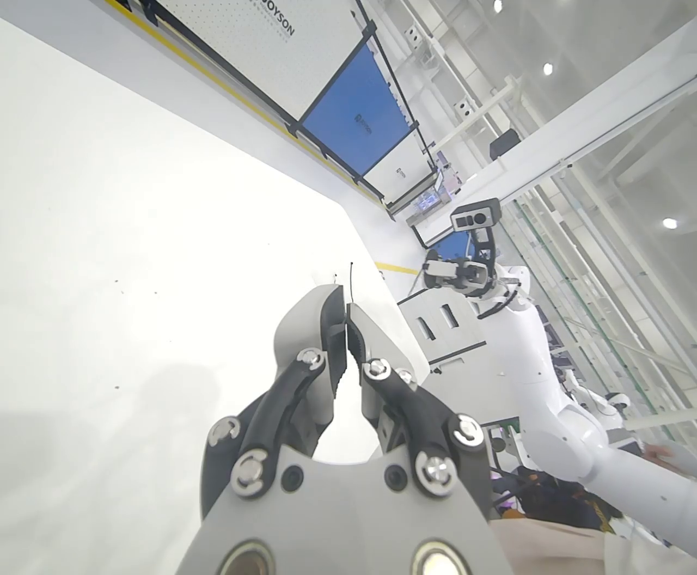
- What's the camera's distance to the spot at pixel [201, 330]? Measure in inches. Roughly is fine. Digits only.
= 10
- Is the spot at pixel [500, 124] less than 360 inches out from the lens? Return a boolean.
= true
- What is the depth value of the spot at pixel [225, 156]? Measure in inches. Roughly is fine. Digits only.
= 17
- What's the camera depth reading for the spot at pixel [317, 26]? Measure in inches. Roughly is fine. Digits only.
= 63
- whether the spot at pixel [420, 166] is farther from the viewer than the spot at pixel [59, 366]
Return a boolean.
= true
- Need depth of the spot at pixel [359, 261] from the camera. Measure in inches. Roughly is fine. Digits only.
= 28
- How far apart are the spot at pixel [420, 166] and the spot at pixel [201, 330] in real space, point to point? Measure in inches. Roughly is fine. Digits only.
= 156
